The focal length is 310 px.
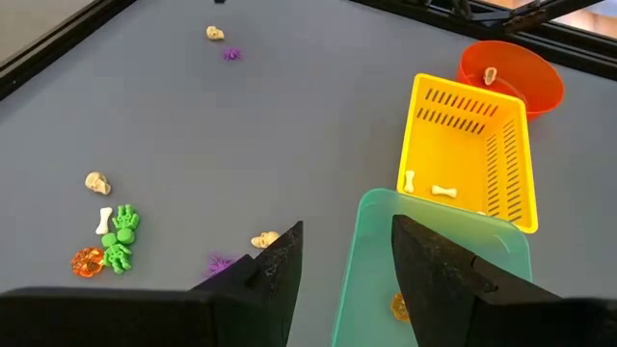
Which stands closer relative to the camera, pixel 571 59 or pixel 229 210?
pixel 229 210

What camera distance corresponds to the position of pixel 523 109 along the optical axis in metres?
0.309

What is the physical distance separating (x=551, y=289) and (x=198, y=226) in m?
0.322

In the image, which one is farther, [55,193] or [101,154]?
[101,154]

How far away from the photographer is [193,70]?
37.8cm

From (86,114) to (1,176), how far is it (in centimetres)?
9.3

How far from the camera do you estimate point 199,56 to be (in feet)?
1.287

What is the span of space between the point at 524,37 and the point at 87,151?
0.582 meters

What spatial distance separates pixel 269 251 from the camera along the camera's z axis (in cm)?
7.8

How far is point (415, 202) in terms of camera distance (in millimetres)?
242

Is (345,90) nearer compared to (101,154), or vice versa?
(101,154)

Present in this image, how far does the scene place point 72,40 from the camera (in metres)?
0.381

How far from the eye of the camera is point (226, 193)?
298 mm

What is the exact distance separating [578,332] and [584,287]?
33.5 centimetres

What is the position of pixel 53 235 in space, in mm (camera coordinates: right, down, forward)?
(-220, 50, 264)

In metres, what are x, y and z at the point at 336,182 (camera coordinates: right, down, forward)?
(0.026, 0.006, 0.314)

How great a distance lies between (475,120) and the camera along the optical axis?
343mm
